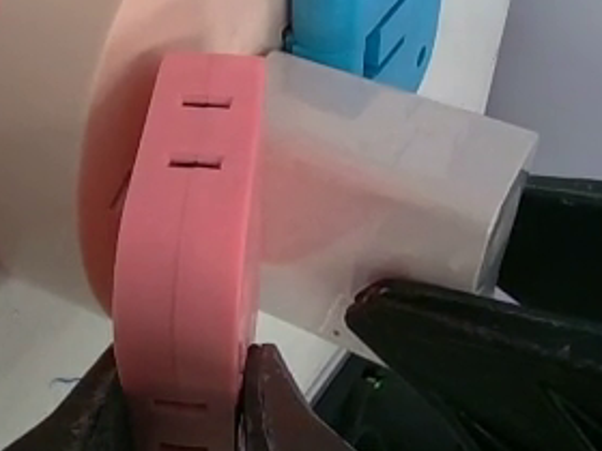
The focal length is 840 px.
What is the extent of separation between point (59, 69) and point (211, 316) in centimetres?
4.6

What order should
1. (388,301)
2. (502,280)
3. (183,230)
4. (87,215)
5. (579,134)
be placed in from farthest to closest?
(579,134)
(502,280)
(388,301)
(87,215)
(183,230)

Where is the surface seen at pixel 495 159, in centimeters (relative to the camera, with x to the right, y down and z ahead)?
(3.4, -1.2, 14.9)

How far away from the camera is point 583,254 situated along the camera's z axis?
17.5 centimetres

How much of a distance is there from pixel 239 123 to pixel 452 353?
5.9 centimetres

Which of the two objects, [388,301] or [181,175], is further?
[388,301]

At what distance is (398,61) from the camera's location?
0.199 m

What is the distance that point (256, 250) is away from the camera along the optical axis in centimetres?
13.6

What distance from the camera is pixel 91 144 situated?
0.415 feet

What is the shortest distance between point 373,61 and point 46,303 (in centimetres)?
8.9

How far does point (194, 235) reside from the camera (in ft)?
0.356

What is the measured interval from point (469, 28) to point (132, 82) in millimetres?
360

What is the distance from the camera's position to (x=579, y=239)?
0.568ft

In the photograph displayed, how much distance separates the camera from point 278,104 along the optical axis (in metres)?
0.155

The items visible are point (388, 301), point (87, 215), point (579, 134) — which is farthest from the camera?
point (579, 134)

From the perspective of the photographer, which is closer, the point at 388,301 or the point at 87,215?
the point at 87,215

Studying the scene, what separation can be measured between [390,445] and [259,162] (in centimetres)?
33.4

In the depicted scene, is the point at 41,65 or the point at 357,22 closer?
the point at 41,65

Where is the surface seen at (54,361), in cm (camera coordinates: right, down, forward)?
(-5.7, 3.2, 19.1)

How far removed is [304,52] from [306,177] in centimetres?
3.7

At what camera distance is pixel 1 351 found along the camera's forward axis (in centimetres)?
17.0

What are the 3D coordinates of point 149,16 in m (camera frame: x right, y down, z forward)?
(-0.024, -0.033, 0.129)

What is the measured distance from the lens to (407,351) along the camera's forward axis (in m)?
0.156
